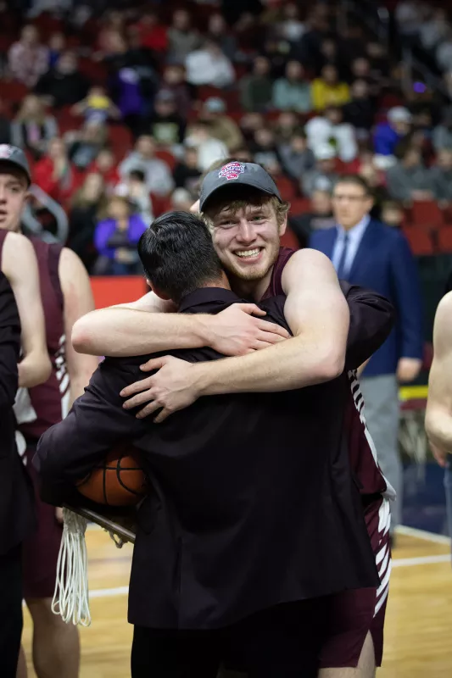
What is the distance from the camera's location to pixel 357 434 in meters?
2.61

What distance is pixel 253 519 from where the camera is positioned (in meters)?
2.21

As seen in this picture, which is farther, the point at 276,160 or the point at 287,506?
the point at 276,160

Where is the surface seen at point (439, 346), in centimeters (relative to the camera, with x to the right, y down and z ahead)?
(59, 2, 301)

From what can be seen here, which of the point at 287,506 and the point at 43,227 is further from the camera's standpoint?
the point at 43,227

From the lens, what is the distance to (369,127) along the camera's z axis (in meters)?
16.6

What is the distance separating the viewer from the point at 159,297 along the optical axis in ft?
8.18

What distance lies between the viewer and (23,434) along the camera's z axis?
11.5ft

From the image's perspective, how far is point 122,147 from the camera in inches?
542

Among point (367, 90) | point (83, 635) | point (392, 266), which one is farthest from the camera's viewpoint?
point (367, 90)

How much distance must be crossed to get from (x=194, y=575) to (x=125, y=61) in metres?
13.4

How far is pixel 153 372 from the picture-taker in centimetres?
227

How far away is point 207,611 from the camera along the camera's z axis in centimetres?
219

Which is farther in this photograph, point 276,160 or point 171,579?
point 276,160

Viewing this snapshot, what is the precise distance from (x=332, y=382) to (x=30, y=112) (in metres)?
10.5

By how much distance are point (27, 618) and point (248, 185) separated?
337 cm

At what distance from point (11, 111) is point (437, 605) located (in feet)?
32.2

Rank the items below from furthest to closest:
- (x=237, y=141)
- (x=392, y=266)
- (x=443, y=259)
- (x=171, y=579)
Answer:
(x=237, y=141) > (x=443, y=259) > (x=392, y=266) > (x=171, y=579)

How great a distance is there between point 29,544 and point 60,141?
8632 millimetres

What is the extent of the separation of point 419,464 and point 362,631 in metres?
6.77

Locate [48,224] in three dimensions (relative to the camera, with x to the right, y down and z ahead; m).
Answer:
(-1.74, -1.13, 10.71)

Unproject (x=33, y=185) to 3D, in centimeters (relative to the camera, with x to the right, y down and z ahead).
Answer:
(-196, -156, 1110)

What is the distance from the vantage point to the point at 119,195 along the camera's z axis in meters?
10.8
